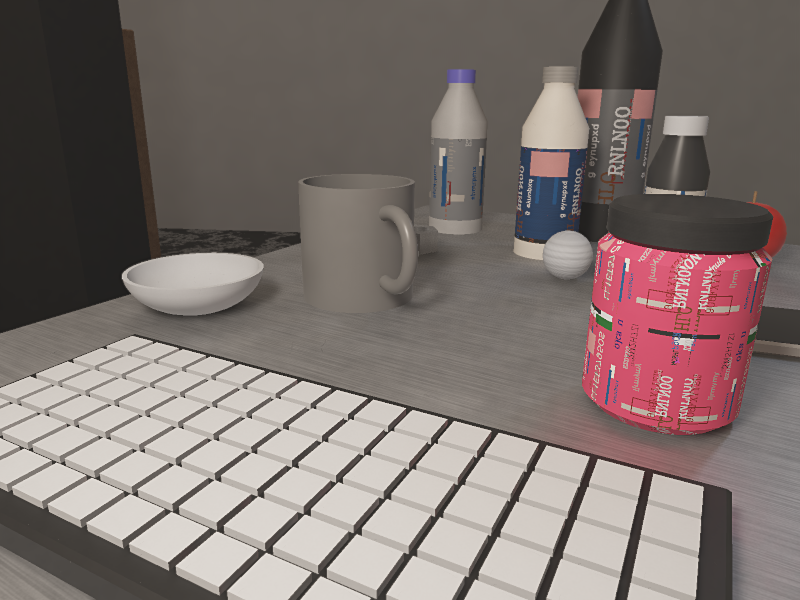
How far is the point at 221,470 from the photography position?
0.213 metres

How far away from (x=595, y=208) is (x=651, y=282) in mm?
390

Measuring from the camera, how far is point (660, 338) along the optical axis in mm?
252

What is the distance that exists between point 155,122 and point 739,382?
405.3cm

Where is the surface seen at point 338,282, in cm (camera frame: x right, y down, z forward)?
(-4.2, -1.2, 41.0)

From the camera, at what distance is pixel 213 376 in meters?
0.284

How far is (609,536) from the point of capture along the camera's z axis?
0.182 m

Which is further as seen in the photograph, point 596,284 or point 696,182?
point 696,182

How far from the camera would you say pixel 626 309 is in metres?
0.259

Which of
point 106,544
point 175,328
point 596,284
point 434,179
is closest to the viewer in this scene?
point 106,544

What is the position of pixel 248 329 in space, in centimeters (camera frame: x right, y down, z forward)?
(-9.7, 1.9, 38.5)

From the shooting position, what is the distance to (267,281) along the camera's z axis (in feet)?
1.586

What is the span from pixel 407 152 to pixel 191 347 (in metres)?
3.452

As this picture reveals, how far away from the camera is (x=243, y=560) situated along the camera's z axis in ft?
0.561

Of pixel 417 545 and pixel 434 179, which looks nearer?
pixel 417 545

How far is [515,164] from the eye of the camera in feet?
11.932

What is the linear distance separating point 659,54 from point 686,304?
428mm

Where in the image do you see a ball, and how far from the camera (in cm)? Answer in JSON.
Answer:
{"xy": [567, 255], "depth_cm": 47.4}
